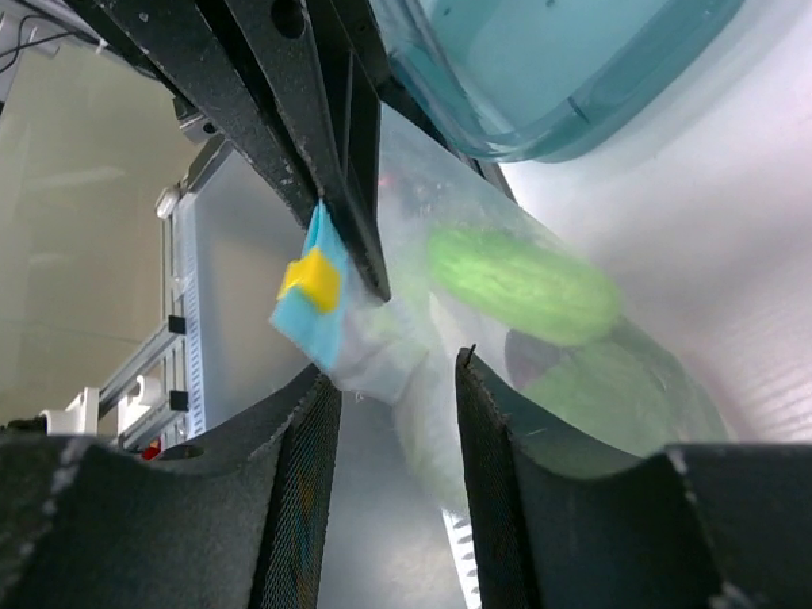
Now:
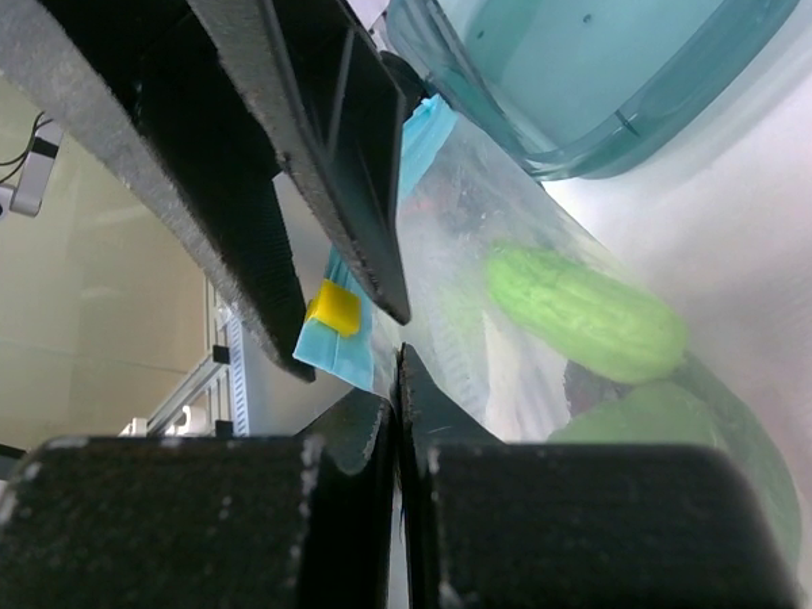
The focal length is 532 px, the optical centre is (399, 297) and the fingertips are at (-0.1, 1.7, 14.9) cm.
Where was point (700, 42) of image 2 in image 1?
[649, 35]
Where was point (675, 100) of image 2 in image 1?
[624, 91]
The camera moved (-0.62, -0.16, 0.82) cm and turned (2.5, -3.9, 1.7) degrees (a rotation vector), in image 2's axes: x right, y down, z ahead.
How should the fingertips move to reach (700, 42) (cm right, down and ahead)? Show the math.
In image 1: (649, 35)
Lens distortion: small
Corrected for the turn = (649, 35) rotated by (-2.5, 3.9, -1.7) degrees = (681, 47)
Parallax in x = 681 - 700 = -19 px
Pixels from centre = 681 - 399 = 282 px
Depth = (focal length × move right - pixels from centre × move ahead) / parallax = (532 × (-0.62) - 282 × 0.82) / (-19) = (-329.84 - 231.24) / (-19) = -561.08 / (-19) = 29.5 cm
Right of the camera ≈ 16.9 cm
Down from the camera ≈ -14.4 cm
From the fingertips = (right, down, depth) - fingertips = (16.9, -14.4, 29.5) - (-0.1, 1.7, 14.9) = (17.0, -16.1, 14.6) cm
Between the fingers? no
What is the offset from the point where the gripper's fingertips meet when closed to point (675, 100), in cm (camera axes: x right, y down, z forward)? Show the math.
In image 1: (624, 91)
Lens distortion: small, but there's too little parallax to triangulate reliably
Estimated depth ≈ 30.5 cm
Right of the camera ≈ 16.1 cm
Down from the camera ≈ -11.4 cm
From the fingertips = (right, down, depth) - fingertips = (16.1, -11.4, 30.5) - (-0.1, 1.7, 14.9) = (16.2, -13.1, 15.6) cm
Between the fingers? no
